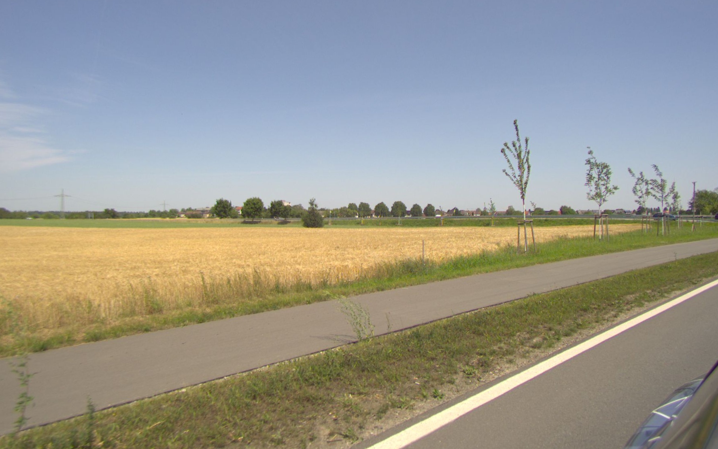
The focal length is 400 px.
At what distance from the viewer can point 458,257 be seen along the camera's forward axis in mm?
15819

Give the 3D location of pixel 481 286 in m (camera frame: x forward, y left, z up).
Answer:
(11.30, -3.37, -1.63)

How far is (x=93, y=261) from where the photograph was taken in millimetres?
17473

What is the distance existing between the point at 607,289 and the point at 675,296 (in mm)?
1007

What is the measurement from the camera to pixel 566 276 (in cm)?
1269

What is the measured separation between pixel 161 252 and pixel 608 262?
20.8 meters

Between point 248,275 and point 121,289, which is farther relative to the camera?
point 248,275

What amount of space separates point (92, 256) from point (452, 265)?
17725mm

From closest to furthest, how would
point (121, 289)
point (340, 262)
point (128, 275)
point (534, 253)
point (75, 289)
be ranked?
point (75, 289)
point (121, 289)
point (128, 275)
point (340, 262)
point (534, 253)

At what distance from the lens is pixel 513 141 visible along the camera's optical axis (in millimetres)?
19489

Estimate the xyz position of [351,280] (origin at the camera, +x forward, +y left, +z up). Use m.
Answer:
(12.31, 0.24, -1.65)

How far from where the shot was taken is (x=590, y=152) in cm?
2592

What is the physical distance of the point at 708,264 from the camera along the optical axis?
1184cm

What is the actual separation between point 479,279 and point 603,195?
18.4m

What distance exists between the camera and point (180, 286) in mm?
9468

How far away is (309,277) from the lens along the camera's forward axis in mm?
11697

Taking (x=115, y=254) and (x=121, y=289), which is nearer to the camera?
(x=121, y=289)

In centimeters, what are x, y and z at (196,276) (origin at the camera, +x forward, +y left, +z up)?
(1014, 416, -128)

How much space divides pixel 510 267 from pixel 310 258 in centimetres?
740

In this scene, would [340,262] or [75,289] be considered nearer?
[75,289]

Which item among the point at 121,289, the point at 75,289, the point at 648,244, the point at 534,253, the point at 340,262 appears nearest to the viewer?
the point at 75,289

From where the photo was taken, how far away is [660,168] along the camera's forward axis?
106ft

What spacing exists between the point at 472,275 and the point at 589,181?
17803 mm
